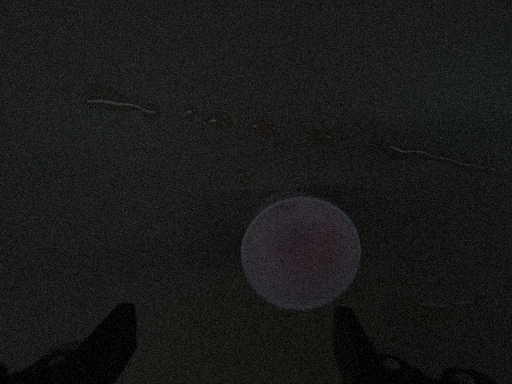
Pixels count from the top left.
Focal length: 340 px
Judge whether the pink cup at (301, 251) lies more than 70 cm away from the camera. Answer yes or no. no
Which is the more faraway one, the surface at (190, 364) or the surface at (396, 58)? the surface at (190, 364)
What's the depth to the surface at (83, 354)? roughly 11.3 cm
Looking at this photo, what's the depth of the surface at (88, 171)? roughly 29.0 cm
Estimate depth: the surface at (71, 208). roughly 29.6 cm
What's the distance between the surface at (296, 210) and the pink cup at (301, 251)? roughly 3.6 cm
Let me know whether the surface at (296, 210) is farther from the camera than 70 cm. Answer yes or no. no
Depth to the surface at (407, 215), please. roughly 29.7 cm
